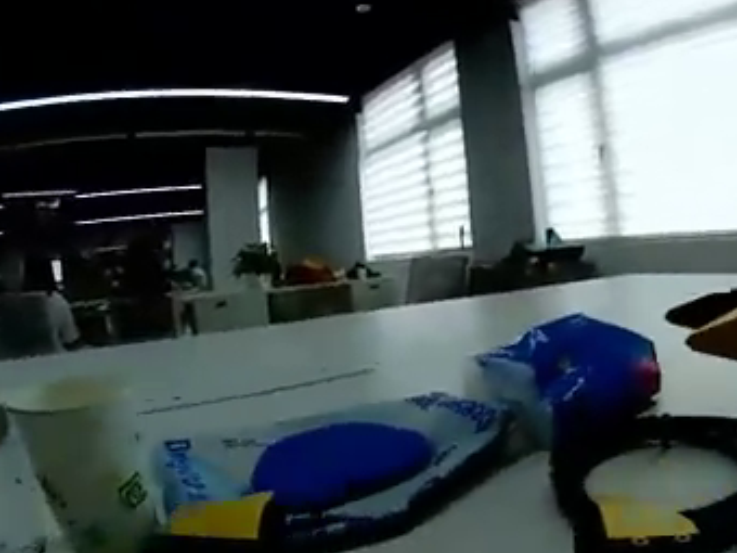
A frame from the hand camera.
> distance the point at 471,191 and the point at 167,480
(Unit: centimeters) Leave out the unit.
325.3
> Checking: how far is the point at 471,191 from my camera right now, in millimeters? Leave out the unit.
3269
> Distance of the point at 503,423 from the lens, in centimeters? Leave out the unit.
26.6
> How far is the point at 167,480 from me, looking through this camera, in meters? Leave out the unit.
0.215
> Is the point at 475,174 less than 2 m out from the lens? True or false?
False
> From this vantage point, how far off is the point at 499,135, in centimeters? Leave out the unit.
296.9
